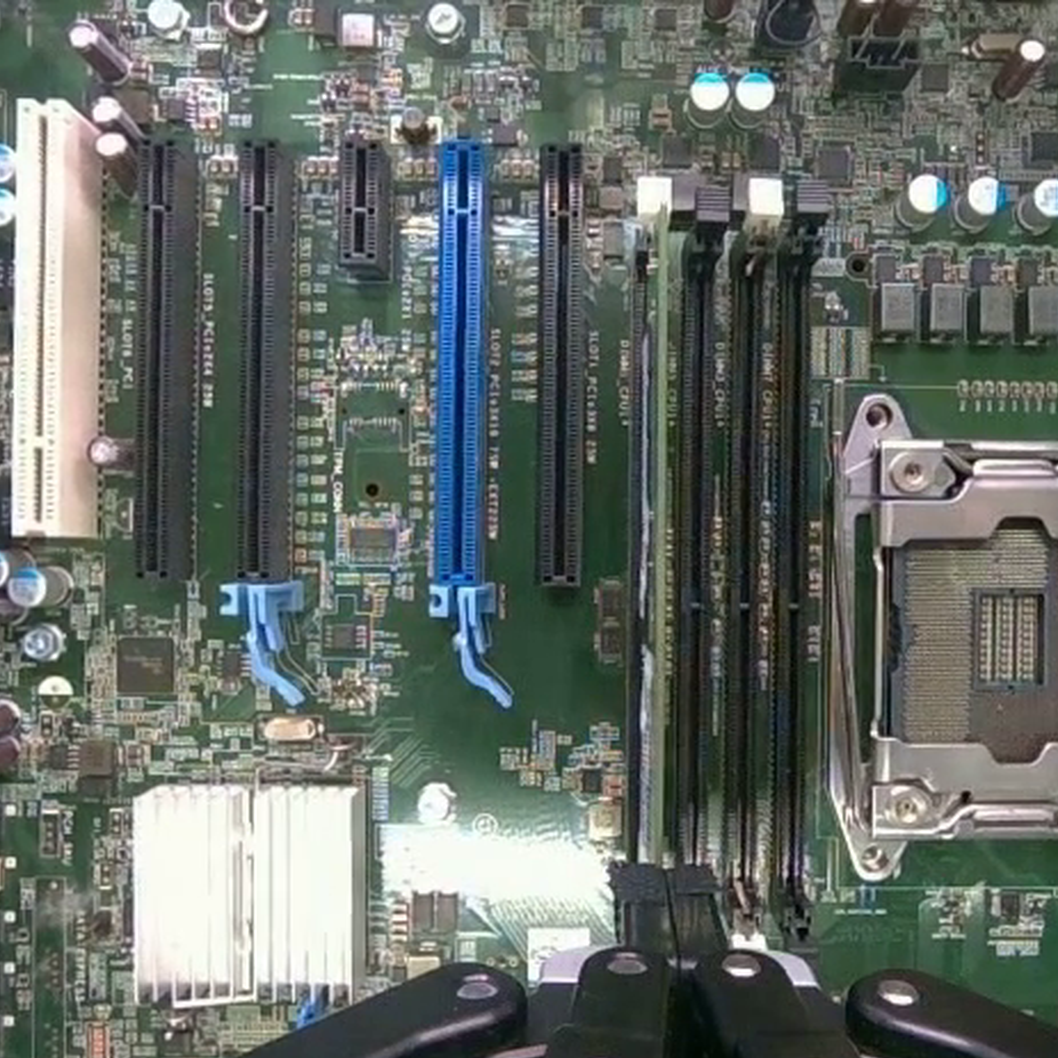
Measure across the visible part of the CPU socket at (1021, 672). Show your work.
Real size: about 8.3 cm
Opposite edges: (1021, 444), (1021, 837)
Apparent size = 837 - 444 = 393 px
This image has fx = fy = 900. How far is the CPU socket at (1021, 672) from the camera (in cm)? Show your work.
Depth = focal length * real size / apparent size = 900 * 8.3 / 393 = 19.0 cm
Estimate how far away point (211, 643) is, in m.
0.191
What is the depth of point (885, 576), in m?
0.190
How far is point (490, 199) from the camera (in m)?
0.191
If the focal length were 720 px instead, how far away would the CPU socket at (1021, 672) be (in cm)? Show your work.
Depth = focal length * real size / apparent size = 720 * 8.3 / 393 = 15.2 cm
